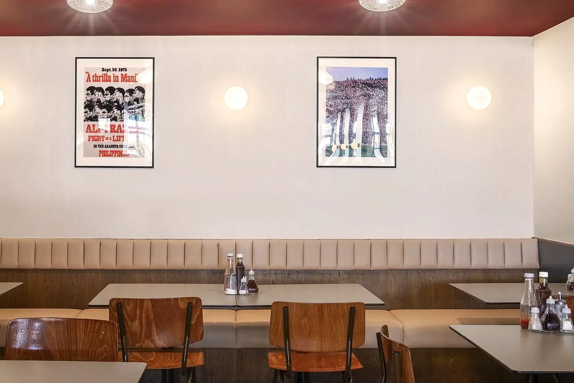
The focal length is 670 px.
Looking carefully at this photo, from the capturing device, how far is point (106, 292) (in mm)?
4156

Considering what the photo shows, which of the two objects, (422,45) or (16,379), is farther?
(422,45)

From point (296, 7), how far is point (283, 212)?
1.61m

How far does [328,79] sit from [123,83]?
5.30 ft

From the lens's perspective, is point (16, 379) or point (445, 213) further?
point (445, 213)

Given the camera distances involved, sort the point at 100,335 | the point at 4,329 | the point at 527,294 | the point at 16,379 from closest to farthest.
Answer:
the point at 16,379 → the point at 100,335 → the point at 527,294 → the point at 4,329

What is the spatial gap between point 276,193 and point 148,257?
112 cm

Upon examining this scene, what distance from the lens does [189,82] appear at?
527 cm

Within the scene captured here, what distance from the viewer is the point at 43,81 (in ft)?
17.0

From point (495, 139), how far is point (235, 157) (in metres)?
2.06

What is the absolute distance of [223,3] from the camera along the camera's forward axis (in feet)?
14.4

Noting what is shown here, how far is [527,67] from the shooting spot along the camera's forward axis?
550 centimetres

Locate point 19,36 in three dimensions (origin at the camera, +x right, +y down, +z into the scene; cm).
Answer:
(-210, -122, 516)

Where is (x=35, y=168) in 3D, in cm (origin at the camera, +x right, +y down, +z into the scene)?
(-199, -19, 518)

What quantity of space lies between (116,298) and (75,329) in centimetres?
82

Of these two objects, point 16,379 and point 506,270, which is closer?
point 16,379

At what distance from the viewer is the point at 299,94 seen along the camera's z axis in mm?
5334

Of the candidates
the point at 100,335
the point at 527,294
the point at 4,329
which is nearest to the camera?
the point at 100,335

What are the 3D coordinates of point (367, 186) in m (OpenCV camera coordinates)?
(0.63, -0.03, 5.38)

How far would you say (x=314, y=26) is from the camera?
503cm

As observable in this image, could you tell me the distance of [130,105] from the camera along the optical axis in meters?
5.20

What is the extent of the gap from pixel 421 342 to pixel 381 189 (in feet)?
4.24

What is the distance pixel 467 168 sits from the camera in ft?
17.9
